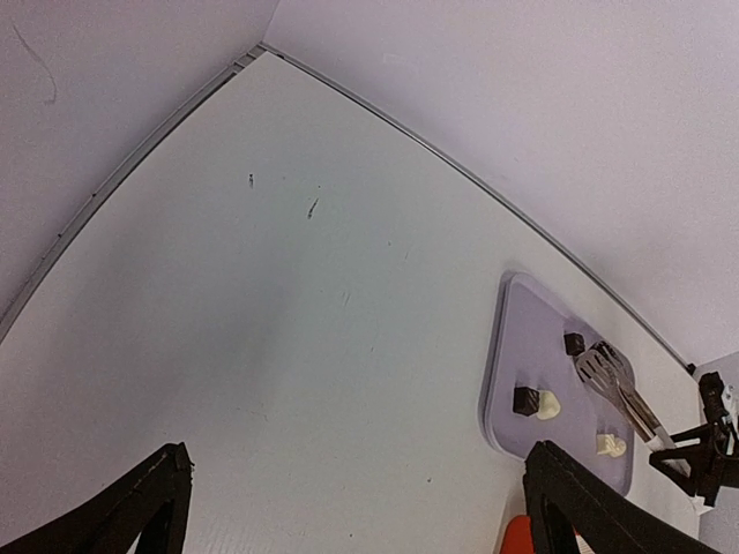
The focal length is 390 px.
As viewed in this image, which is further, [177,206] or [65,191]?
[177,206]

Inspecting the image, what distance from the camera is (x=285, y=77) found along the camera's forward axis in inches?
16.57

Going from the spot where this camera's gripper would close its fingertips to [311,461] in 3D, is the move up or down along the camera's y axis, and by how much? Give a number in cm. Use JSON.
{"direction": "down", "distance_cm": 8.5}

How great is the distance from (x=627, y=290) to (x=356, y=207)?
22.03 inches

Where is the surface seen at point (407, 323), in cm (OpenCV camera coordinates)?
(4.4, 4.8, 35.1)

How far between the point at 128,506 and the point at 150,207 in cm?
27.0

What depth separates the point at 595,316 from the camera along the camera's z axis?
1.704 ft

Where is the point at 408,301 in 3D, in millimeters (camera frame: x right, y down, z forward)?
(47, 29, 363)

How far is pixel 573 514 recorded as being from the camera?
66 mm

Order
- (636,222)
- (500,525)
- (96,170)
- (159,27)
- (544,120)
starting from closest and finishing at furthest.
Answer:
(159,27) → (96,170) → (500,525) → (544,120) → (636,222)

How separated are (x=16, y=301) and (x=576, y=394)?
578mm

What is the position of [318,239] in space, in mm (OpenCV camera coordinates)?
(-35, -27, 346)

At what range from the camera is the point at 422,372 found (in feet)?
1.104

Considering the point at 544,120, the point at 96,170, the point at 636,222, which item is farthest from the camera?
the point at 636,222

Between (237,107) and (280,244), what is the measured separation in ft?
0.530

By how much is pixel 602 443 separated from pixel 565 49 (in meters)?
0.479

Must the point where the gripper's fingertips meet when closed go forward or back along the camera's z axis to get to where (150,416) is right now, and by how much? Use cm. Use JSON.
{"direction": "forward", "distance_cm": 12.9}

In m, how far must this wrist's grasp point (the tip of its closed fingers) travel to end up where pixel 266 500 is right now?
0.185

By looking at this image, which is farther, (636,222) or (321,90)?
(636,222)

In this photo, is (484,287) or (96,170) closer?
(96,170)

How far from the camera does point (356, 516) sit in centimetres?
25.4

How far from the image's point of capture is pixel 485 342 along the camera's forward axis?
38.7 centimetres

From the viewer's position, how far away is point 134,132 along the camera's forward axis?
0.289m

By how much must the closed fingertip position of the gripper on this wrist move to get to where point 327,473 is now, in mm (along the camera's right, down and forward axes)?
(-22, 95, 167)

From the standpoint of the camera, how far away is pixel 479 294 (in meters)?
0.413

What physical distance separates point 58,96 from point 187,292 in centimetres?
16.5

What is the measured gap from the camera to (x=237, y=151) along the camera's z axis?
34.6cm
